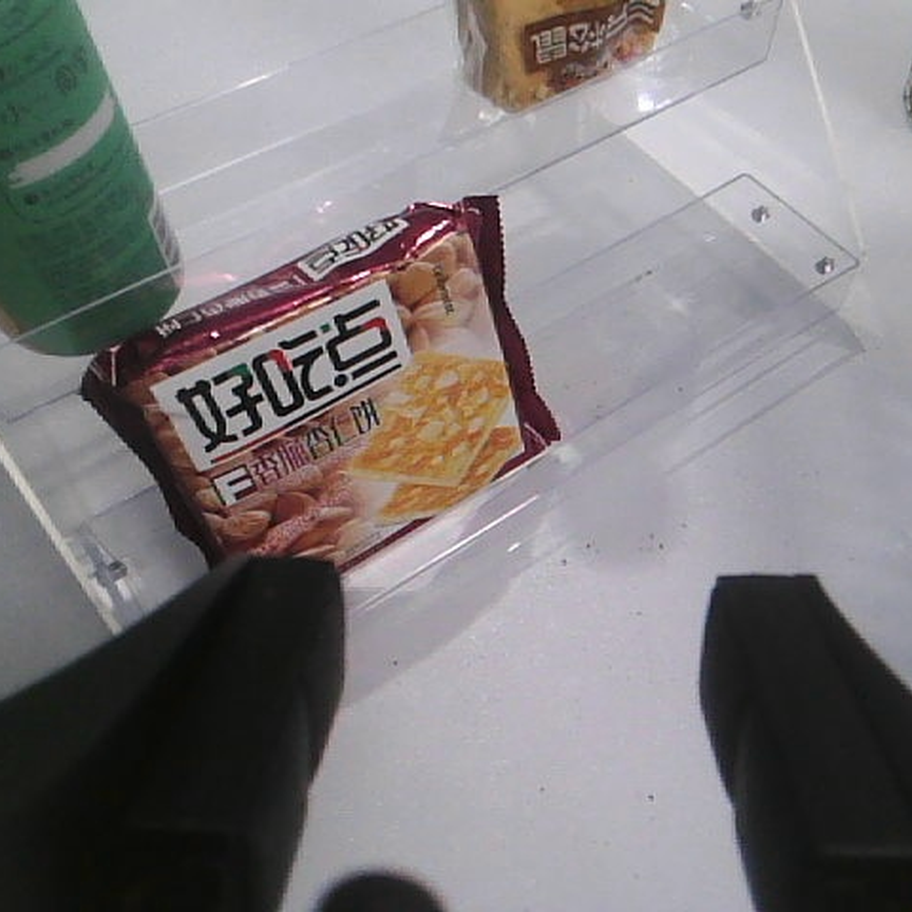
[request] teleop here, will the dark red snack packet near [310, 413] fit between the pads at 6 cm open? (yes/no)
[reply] No
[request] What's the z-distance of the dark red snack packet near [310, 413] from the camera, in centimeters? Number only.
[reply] 31
